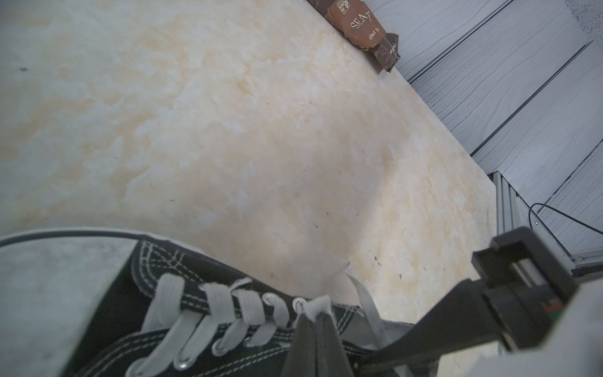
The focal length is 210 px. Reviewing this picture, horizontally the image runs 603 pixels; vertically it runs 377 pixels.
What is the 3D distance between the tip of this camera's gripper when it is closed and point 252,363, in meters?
0.04

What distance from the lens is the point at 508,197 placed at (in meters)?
0.47

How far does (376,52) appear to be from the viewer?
366 millimetres

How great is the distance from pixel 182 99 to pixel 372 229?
0.21 meters

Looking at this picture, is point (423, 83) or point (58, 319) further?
point (423, 83)

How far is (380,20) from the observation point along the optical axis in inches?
17.57

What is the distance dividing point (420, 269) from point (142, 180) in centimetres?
27.6

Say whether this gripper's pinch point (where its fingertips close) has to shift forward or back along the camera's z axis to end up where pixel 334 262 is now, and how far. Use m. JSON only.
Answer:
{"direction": "forward", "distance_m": 0.095}

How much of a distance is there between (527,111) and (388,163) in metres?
0.37

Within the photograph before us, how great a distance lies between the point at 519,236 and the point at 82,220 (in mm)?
215

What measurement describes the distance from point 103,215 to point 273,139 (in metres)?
0.14

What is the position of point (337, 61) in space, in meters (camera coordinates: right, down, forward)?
(0.045, -0.203, 0.331)

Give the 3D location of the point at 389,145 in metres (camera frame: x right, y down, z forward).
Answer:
(0.120, -0.074, 0.313)

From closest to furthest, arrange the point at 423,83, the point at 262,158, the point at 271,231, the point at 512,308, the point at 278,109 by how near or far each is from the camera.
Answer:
the point at 512,308, the point at 271,231, the point at 262,158, the point at 278,109, the point at 423,83

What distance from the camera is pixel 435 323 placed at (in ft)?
0.30

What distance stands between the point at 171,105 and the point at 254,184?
0.292 feet

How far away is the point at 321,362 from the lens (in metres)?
0.06

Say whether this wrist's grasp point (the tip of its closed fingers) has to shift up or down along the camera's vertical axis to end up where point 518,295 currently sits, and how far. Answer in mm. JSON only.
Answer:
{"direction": "up", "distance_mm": 18}

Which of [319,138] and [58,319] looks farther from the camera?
[319,138]

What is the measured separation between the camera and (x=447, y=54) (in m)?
0.43

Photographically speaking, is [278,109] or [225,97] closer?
[225,97]

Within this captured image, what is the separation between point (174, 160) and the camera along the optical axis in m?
0.16

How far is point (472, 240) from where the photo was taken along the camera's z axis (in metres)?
0.33

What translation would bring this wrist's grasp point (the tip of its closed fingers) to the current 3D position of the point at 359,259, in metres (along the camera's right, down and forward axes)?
(0.049, 0.004, 0.111)

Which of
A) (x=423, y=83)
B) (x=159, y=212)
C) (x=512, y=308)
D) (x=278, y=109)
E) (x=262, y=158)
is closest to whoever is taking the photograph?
(x=512, y=308)

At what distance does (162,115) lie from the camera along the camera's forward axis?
16.5 cm

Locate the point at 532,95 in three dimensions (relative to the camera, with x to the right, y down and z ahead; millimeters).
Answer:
(430, -188, 405)
